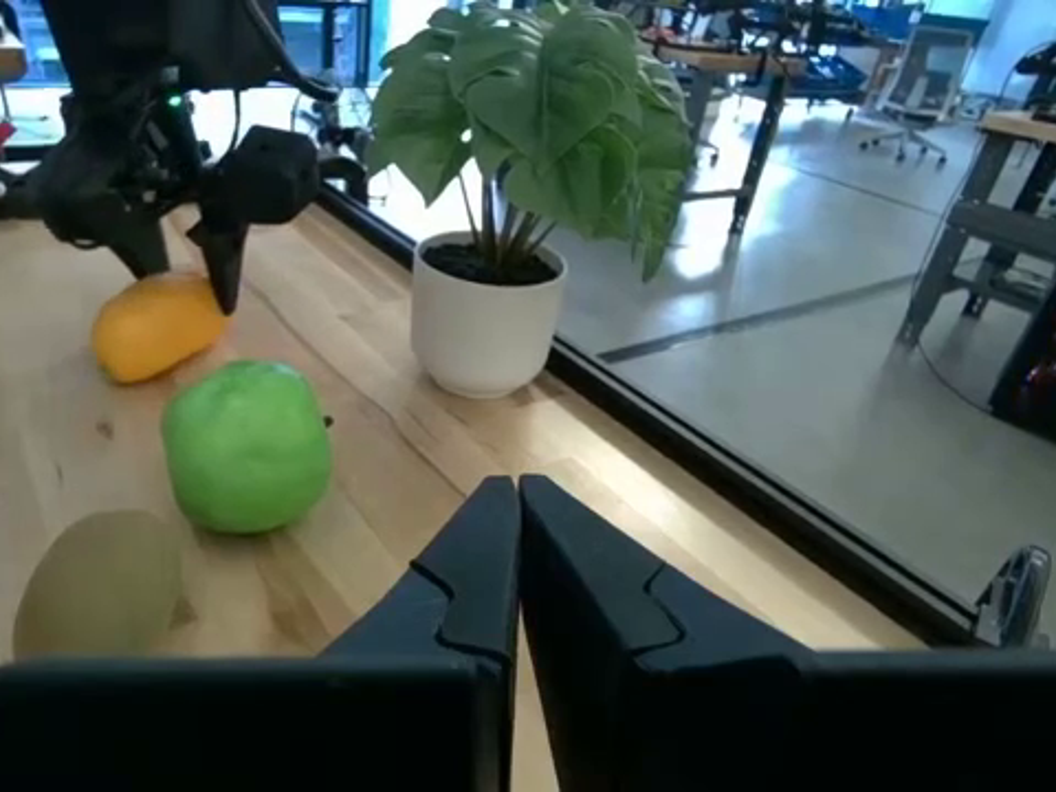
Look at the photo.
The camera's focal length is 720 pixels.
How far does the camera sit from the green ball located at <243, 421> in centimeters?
29.9 cm

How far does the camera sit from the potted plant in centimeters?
31.8 cm

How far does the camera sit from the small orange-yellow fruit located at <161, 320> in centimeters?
42.6 cm

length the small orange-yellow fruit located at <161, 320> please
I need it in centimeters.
7.7 cm

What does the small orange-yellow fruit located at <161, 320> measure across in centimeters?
5.5 cm

